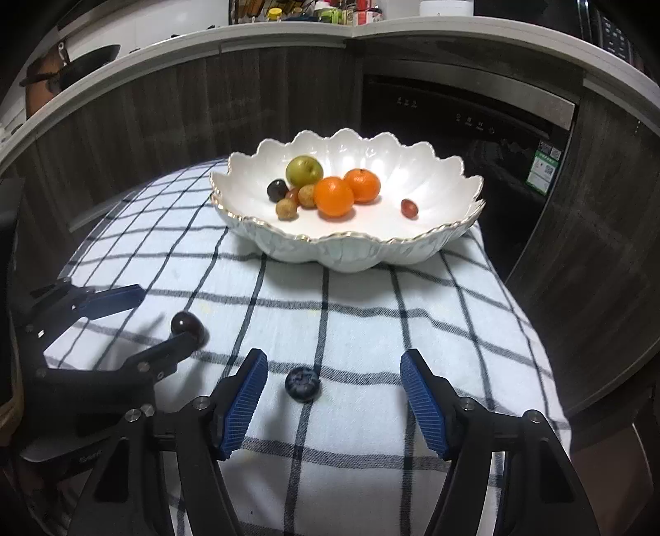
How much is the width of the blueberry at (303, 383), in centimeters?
2
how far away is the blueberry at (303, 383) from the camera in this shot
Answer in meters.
0.14
